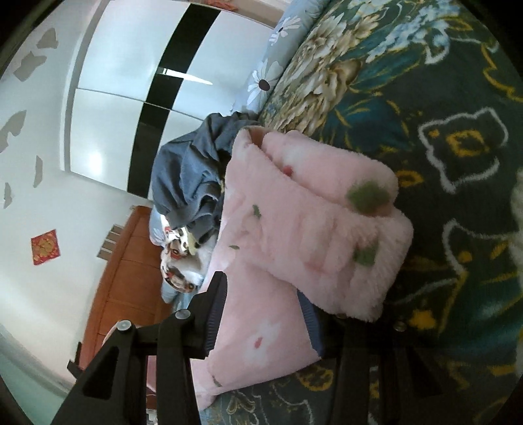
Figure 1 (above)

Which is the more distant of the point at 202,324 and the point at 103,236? the point at 103,236
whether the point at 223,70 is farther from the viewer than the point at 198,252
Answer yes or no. yes
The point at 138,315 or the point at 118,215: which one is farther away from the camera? the point at 118,215
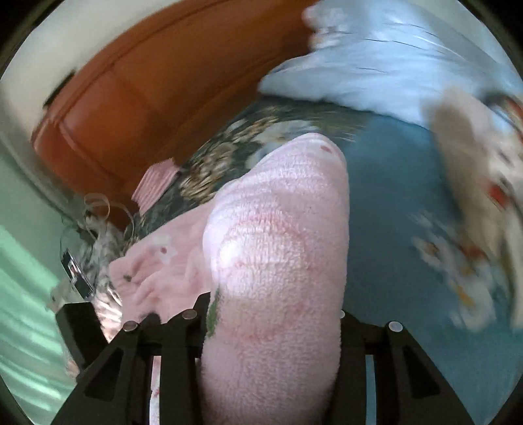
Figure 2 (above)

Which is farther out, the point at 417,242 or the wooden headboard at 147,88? the wooden headboard at 147,88
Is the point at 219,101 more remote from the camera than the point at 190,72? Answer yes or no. yes
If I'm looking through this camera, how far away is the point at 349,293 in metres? approx. 0.23 m
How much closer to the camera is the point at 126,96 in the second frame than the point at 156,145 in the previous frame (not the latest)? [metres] 1.19 m
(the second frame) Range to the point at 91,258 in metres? approx. 0.50 m
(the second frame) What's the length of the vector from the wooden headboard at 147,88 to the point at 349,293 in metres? approx. 0.78 m
